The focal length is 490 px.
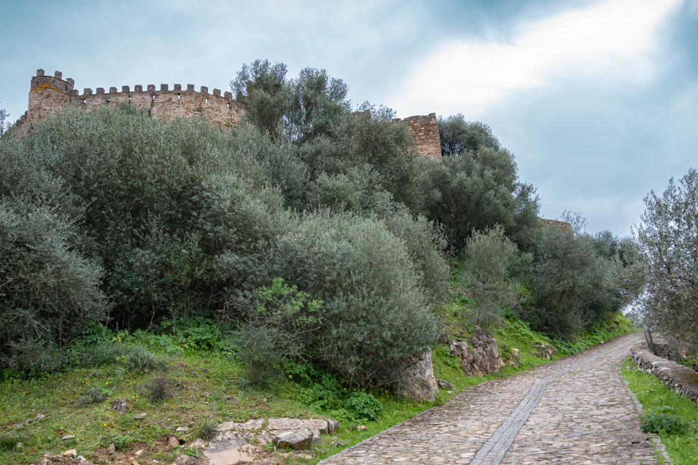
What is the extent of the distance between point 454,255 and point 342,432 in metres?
19.0

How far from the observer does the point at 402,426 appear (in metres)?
10.6

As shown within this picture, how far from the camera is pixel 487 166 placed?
3027cm

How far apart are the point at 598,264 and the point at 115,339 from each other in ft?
82.5

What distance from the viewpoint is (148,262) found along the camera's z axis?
12646mm

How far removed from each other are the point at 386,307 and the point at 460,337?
779 cm

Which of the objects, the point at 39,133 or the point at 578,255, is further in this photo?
the point at 578,255

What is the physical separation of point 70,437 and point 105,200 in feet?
24.9

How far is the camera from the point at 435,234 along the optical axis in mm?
18692

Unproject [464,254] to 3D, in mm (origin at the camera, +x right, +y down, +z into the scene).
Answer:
(6255, 1224, 26502)

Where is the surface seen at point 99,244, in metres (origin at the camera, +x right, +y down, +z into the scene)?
(-6.37, 0.34, 12.76)

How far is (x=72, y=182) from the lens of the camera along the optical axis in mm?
13376

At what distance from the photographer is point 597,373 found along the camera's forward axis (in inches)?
636

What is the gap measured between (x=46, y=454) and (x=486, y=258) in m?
18.8

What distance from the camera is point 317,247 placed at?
39.8 feet

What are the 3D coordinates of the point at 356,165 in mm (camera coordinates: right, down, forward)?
(324, -2894, 21877)

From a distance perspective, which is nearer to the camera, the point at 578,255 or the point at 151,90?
the point at 578,255

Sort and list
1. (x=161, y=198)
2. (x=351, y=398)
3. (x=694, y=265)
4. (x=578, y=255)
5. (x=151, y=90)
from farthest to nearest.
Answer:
(x=151, y=90)
(x=578, y=255)
(x=161, y=198)
(x=351, y=398)
(x=694, y=265)

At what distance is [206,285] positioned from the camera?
46.5 feet

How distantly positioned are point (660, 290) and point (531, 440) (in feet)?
13.1

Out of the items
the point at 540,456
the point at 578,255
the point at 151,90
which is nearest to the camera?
the point at 540,456

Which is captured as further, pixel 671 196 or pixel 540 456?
pixel 671 196

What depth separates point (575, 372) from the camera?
17103 millimetres
